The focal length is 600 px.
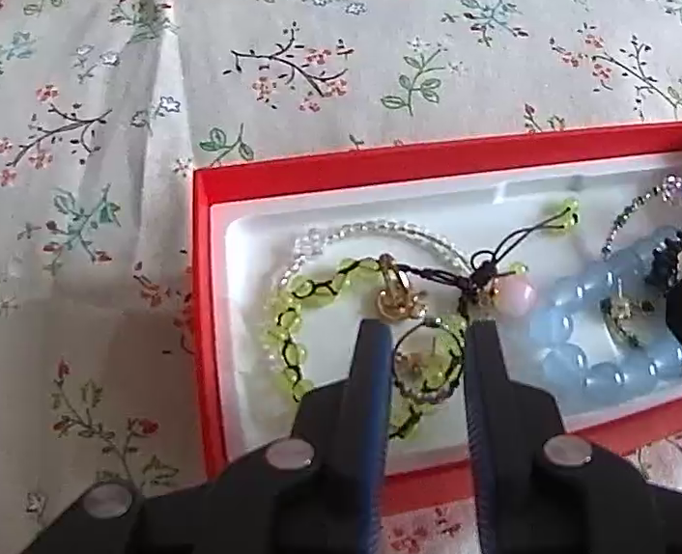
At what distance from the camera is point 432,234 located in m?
0.171

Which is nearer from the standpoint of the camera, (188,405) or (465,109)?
(188,405)

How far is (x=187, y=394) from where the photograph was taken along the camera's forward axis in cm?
18.3

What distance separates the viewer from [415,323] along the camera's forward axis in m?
0.159

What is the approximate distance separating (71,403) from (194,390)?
4.1 centimetres

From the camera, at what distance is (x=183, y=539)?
0.240 feet

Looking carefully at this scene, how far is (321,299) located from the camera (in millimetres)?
160

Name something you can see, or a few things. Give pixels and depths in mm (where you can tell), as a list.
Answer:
- red box (296,174): 166 mm
- pale blue bead bracelet (576,338)
- yellow-green bead bracelet (296,304)
- clear bead strand (373,234)

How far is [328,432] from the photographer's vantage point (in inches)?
3.58

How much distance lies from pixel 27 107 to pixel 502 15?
0.755 ft

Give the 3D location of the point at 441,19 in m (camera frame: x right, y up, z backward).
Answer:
(0.046, 0.121, -0.259)

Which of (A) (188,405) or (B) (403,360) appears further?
(A) (188,405)

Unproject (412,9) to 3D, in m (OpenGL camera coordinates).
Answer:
(0.033, 0.128, -0.263)

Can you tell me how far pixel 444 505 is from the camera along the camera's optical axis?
16.4 centimetres

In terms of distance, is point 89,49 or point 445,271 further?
point 89,49

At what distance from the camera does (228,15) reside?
0.260m

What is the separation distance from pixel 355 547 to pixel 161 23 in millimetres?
252
